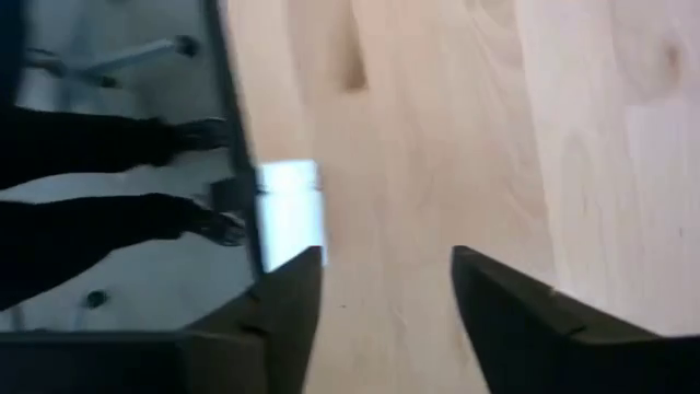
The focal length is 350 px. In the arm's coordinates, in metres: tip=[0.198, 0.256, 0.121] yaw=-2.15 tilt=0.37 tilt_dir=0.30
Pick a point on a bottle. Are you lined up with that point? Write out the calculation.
Bottle: at (288, 215)
Going straight down, the gripper lands at: (425, 201)
Error right in the image ≈ -0.096 m
Error up in the image ≈ -0.012 m
Image right, in the arm's axes = (cos(yaw), sin(yaw)) = (cos(-2.15), sin(-2.15)) = (-0.547, -0.837)
Image up, in the arm's axes = (-sin(yaw), cos(yaw)) = (0.837, -0.547)
Move = error right * image right + error up * image up = -0.096 * (-0.547, -0.837) + (-0.012) * (0.837, -0.547) = (0.042, 0.087) m
Target = tip + move = (0.198, 0.256) + (0.042, 0.087) = (0.240, 0.343) m
Length of the move = sqrt(0.042^2 + 0.087^2) = 0.097 m
Lined up (within 0.02 m)? 0.097 >= 0.02, so no
